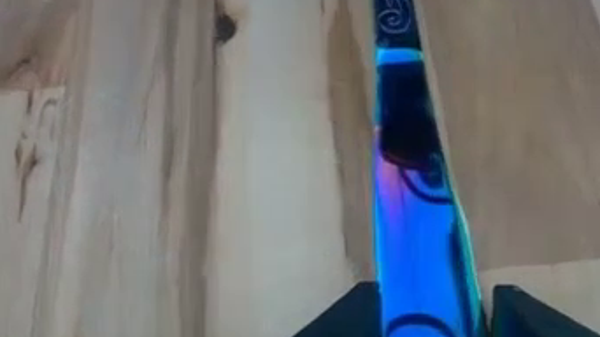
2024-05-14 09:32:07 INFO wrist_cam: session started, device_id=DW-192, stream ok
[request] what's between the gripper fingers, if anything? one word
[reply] Utensil
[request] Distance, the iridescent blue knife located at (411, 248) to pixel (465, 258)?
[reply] 1.1 cm
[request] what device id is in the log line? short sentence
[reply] The device id is DW-192.
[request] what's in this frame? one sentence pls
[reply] A shiny, iridescent blue utensil lies on a wood-grain surface, with the dark tips of a gripper at the bottom edge.
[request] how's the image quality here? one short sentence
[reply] It's a bit soft and blurry, but bright enough to see the scene.
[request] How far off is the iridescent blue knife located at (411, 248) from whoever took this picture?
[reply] 10.5 cm
